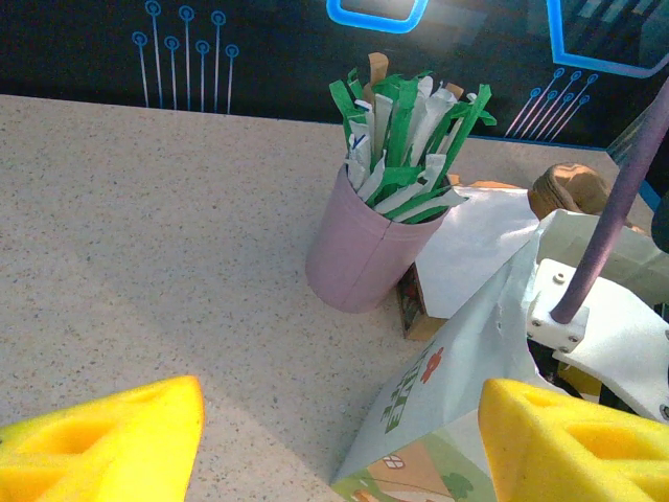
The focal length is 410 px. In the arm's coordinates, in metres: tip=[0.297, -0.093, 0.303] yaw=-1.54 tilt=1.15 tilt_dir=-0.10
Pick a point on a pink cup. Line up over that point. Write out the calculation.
Pink cup: at (363, 251)
Where the gripper would land: below the picture
Error right in the picture: about 0.071 m
Error up in the picture: about 0.191 m
Picture right, in the arm's axes = (cos(yaw), sin(yaw)) = (cos(-1.54), sin(-1.54)) = (0.031, -1.000)
Picture up, in the arm's axes = (-sin(yaw), cos(yaw)) = (1.000, 0.031)
Move = error right * picture right + error up * picture up = 0.071 * (0.031, -1.000) + 0.191 * (1.000, 0.031) = (0.193, -0.065) m
Goal = tip + move = (0.297, -0.093) + (0.193, -0.065) = (0.490, -0.158) m
Length of the move = sqrt(0.193^2 + (-0.065)^2) = 0.204 m
Lined up to begin with (within 0.02 m)? 0.204 >= 0.02, so no
